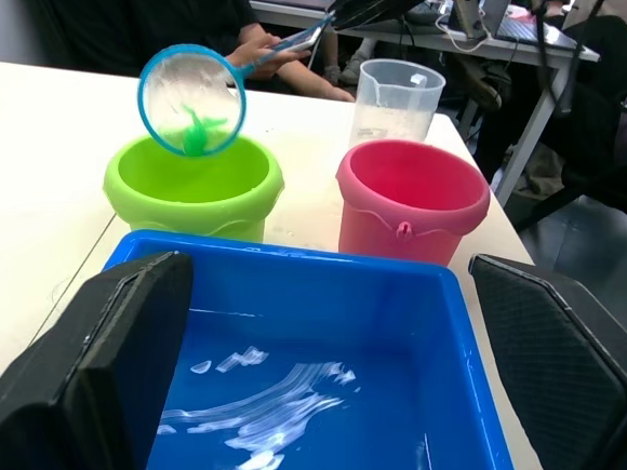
How far away does the cup seen at (399, 98) sit from the point where this was shot?
A. 179 mm B. 692 mm C. 281 mm D. 441 mm
D
Depth to the spot at pixel (122, 271), please.
A. 169 mm B. 75 mm C. 254 mm D. 113 mm
B
Can you tell how much farther the camera is from the spot at pixel (454, 245) than from the spot at pixel (253, 469)?
A. 18 mm B. 35 mm C. 71 mm
C
between the spot at pixel (175, 226) and the spot at pixel (588, 349) which is further from camera
A. the spot at pixel (175, 226) B. the spot at pixel (588, 349)
A
